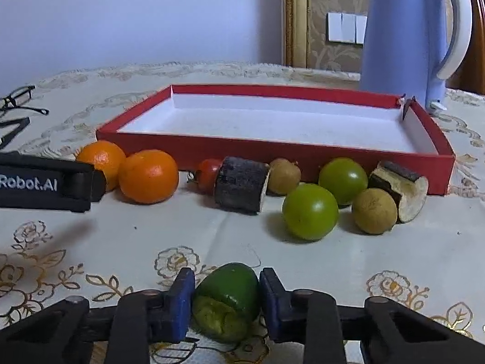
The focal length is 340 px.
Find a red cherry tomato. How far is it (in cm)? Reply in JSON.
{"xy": [205, 175], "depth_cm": 25.1}
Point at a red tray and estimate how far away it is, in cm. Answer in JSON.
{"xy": [262, 123], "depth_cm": 39.4}
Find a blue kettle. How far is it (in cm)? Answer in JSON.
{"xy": [409, 59], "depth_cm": 42.6}
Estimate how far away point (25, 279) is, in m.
0.181
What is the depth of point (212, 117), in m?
0.420
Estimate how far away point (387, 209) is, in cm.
19.8
